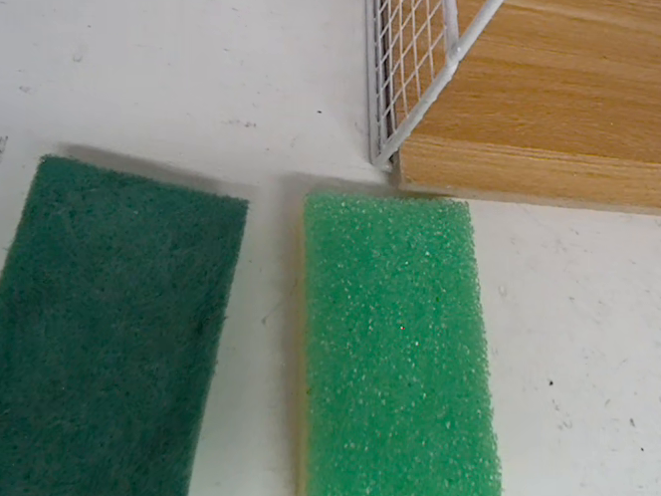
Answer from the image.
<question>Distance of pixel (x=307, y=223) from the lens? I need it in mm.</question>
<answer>249 mm</answer>
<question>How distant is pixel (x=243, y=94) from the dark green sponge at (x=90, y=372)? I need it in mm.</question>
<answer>119 mm</answer>
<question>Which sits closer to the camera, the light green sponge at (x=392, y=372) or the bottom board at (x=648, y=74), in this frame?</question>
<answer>the light green sponge</answer>
